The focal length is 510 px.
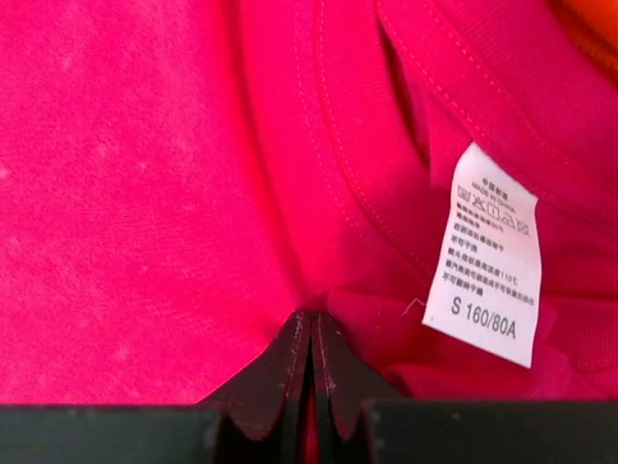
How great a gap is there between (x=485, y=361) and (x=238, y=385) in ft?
0.229

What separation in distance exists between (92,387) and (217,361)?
4.0cm

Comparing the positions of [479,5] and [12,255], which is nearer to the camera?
[479,5]

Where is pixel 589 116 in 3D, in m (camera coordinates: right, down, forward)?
(0.067, -0.027, 0.120)

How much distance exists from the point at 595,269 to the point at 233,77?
0.355ft

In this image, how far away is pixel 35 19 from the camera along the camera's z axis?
0.143 metres

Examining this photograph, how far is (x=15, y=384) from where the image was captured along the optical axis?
15.0 centimetres

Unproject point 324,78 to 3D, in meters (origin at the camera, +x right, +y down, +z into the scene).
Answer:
(0.004, -0.040, 0.132)

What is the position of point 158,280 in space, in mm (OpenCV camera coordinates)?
(-43, 14, 144)

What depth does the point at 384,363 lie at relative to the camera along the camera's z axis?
0.133 meters

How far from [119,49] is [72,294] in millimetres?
71

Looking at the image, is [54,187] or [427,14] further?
[54,187]

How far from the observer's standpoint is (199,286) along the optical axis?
0.143m

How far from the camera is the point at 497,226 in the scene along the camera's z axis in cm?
12.3

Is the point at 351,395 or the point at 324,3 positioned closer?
the point at 351,395

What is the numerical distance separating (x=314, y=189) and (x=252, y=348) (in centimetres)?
4.8

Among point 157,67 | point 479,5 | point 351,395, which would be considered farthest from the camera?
point 157,67

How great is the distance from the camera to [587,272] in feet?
0.428

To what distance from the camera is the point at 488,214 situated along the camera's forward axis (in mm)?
123

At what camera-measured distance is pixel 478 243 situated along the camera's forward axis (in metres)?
0.121

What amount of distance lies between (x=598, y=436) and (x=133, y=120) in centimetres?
13.7

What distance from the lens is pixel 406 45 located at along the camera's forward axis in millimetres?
125

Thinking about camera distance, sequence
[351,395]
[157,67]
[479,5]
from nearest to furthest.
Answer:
[351,395]
[479,5]
[157,67]
